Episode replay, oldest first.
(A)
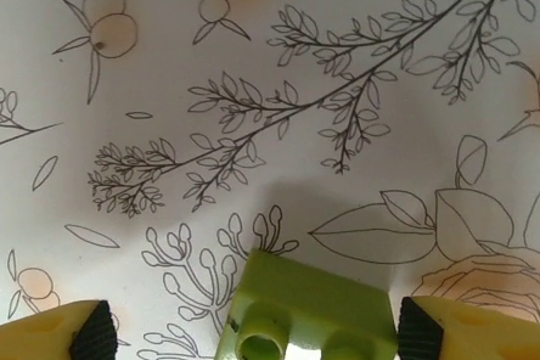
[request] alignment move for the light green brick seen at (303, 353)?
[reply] 8 millimetres to the right / 2 millimetres down.
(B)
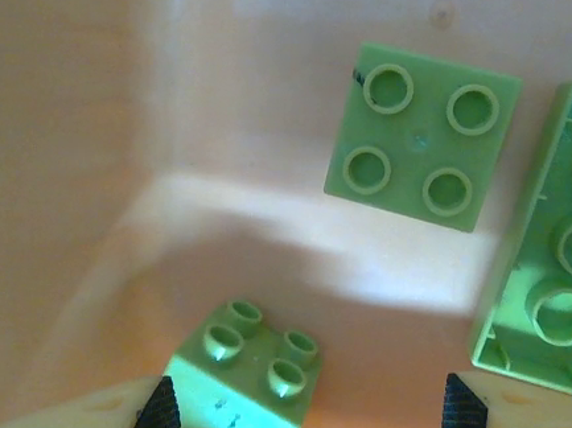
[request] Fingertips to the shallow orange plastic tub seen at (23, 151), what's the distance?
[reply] 69 millimetres.
